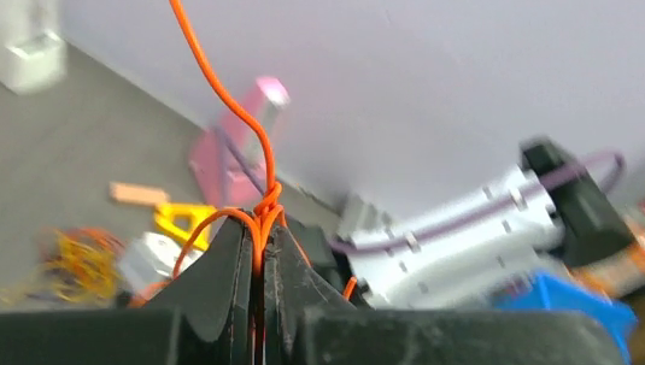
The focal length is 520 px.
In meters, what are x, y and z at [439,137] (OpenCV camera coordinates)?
(0.178, -0.070, 0.827)

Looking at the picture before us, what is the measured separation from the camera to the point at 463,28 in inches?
28.10

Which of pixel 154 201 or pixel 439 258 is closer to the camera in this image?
pixel 439 258

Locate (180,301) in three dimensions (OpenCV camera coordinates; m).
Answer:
(-0.023, 0.019, 0.082)

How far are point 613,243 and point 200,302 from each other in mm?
471

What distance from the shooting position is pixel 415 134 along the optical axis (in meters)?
0.833

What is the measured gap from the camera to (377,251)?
0.479m

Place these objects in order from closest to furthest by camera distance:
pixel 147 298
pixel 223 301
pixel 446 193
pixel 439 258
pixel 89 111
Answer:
pixel 223 301 → pixel 147 298 → pixel 439 258 → pixel 89 111 → pixel 446 193

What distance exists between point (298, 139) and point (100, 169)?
13.04 inches

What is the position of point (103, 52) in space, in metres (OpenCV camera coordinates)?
(-0.375, -0.222, 0.849)

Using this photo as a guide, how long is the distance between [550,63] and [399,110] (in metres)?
0.213

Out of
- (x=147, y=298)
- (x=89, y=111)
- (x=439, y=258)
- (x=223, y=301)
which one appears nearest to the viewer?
(x=223, y=301)

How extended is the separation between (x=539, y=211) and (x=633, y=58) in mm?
366

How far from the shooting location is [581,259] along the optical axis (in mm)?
478

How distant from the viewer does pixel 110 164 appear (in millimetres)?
728

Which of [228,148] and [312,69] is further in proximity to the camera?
[312,69]

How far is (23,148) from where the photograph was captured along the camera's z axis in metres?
0.668

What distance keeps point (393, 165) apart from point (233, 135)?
28.9cm

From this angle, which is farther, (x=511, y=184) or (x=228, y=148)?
(x=228, y=148)

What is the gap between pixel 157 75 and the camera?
0.870 m

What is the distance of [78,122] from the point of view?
74.1cm

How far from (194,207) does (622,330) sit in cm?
76.6

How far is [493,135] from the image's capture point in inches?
31.62
